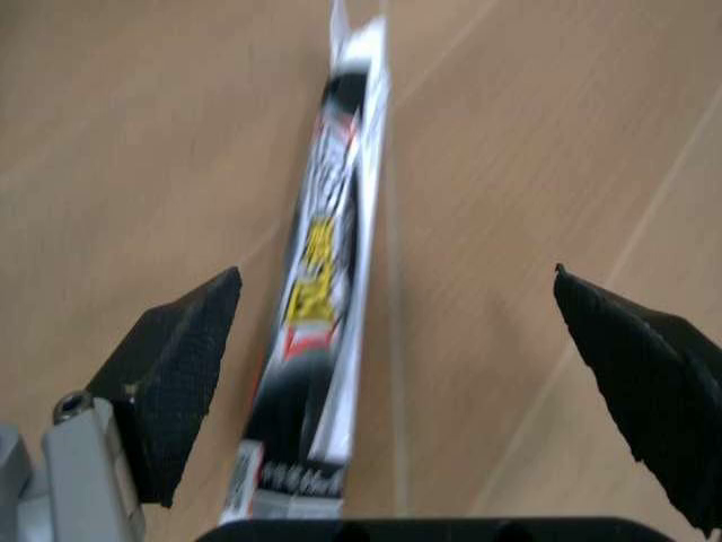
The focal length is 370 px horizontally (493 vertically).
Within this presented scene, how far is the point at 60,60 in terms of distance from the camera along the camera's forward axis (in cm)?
23.3

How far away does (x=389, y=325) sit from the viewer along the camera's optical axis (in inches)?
6.48

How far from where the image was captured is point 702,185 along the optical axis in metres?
0.182

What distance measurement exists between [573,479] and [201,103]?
9.28 inches

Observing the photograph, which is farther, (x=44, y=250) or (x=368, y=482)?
(x=44, y=250)

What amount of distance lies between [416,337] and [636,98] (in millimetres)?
167

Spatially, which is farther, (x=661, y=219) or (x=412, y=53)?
(x=412, y=53)

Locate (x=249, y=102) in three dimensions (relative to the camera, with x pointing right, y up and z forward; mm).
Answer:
(-64, 76, 214)

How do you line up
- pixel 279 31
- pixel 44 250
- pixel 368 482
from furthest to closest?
pixel 279 31 > pixel 44 250 > pixel 368 482

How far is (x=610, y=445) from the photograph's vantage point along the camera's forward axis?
0.144 m

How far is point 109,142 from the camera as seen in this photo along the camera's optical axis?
208 mm

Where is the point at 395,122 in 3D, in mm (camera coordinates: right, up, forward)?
(21, 64, 203)

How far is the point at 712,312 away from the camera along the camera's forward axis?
0.160 m

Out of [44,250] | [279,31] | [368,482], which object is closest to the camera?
[368,482]

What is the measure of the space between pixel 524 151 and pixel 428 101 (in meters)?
0.057

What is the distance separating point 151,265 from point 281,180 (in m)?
0.072

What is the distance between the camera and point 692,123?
0.640 feet

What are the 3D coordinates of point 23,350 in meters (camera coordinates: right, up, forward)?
(-0.157, -0.027, 0.168)

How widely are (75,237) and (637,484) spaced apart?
27.2 cm

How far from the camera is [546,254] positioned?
173 mm

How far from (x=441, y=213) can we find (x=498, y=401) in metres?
0.072

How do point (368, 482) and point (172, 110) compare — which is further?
point (172, 110)

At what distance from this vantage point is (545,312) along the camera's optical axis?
0.537 ft
